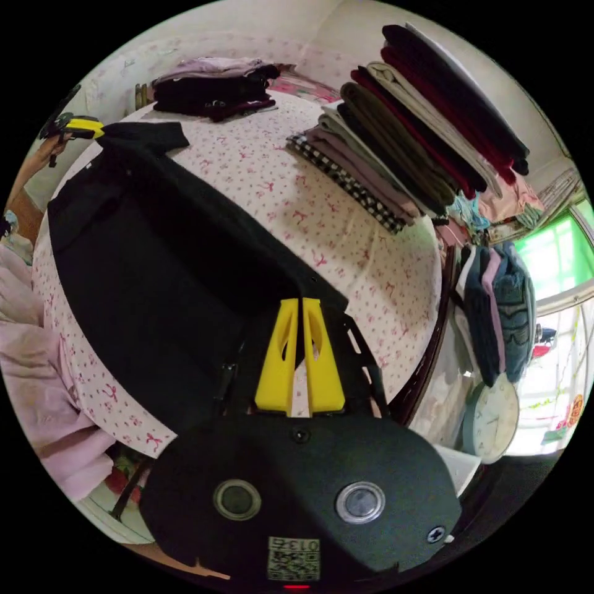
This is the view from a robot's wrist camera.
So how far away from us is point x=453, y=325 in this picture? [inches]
about 16.3 in
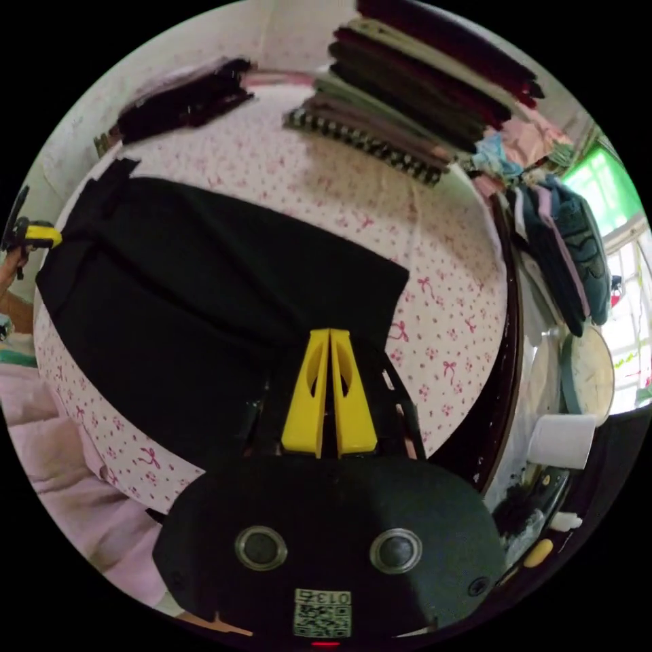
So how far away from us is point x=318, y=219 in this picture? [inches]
about 10.3 in
